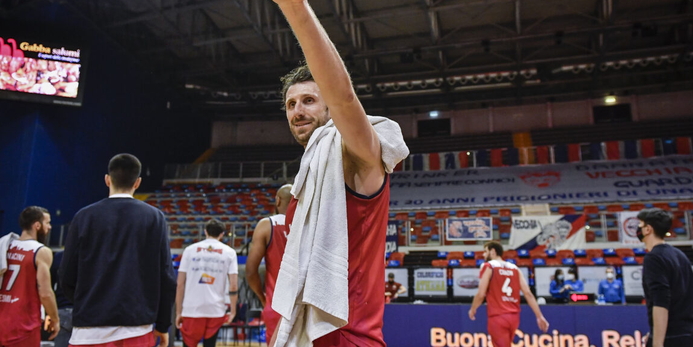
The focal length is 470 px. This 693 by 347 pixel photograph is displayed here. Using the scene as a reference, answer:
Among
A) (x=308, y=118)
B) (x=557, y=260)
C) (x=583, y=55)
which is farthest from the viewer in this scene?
(x=583, y=55)

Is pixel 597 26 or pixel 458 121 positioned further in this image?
pixel 458 121

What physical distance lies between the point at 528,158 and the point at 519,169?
2.00 feet

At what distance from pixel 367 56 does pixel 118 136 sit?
9.46m

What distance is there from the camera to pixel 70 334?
3.91m

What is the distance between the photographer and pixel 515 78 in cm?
1943

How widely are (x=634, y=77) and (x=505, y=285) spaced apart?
18.4 meters

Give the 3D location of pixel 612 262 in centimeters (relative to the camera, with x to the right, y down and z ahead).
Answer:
(599, 201, 1040)

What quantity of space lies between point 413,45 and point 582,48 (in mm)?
5849

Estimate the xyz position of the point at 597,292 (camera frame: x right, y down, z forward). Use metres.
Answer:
(5.46, 2.58, 10.02)

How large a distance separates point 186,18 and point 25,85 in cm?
568

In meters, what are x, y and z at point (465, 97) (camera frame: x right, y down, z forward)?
(5.53, -3.54, 21.63)

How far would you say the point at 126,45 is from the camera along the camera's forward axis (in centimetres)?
1742

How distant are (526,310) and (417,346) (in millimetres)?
1853

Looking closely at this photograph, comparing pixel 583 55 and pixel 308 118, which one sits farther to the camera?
pixel 583 55

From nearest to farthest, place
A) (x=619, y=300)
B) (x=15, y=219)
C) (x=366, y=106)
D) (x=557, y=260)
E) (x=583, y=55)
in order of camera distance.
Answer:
(x=619, y=300) → (x=557, y=260) → (x=15, y=219) → (x=583, y=55) → (x=366, y=106)

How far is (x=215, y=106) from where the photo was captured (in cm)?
2327

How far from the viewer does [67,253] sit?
8.53 ft

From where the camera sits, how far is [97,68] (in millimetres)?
16192

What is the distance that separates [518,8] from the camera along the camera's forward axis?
13.8 metres

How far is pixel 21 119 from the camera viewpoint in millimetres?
14496

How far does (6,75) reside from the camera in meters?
13.1

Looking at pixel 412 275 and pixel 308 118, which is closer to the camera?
pixel 308 118
